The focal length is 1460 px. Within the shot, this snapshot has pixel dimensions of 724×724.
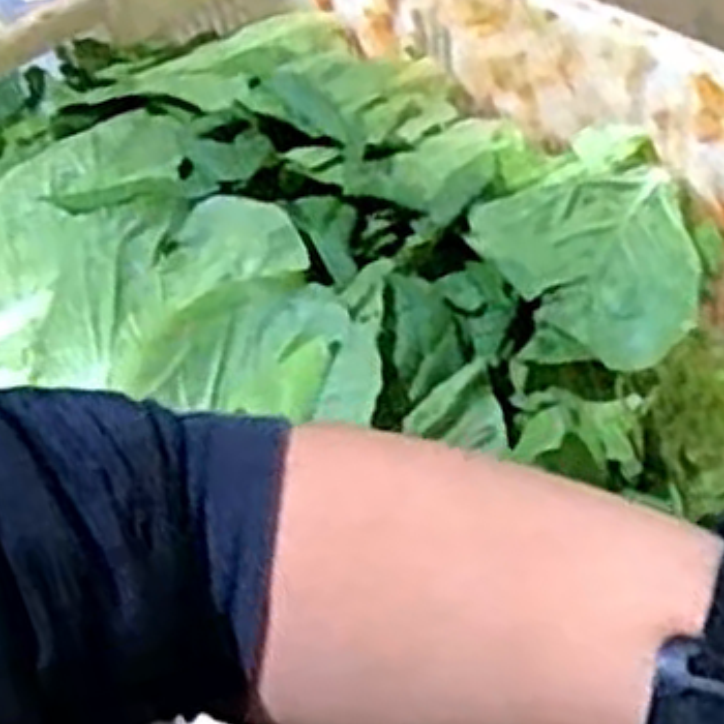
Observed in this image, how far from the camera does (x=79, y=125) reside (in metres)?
0.918

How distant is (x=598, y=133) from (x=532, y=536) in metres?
0.521

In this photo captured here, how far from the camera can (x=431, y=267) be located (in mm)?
759

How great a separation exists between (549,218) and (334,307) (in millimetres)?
121

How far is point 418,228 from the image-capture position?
0.762m

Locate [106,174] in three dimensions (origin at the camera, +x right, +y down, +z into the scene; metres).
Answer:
(-0.154, -0.113, 0.867)

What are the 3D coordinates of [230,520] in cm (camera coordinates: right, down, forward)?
(-3.0, 3.6, 33.4)

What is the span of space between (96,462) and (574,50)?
25.17 inches

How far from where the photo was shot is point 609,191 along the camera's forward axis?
2.513 ft

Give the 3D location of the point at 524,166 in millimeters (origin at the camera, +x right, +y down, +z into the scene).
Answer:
(90, -109, 811)

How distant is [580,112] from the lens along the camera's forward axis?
911 millimetres

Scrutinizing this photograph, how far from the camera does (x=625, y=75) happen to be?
2.854 ft

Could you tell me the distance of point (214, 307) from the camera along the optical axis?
2.559 ft

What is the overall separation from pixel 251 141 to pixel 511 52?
7.48 inches

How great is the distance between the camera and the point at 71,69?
3.129 feet

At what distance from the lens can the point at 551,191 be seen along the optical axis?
0.778 metres
